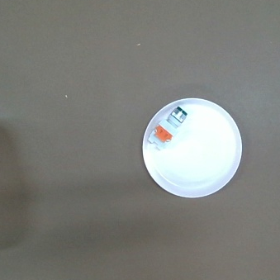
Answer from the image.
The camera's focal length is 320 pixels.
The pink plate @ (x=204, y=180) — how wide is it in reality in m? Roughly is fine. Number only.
0.19

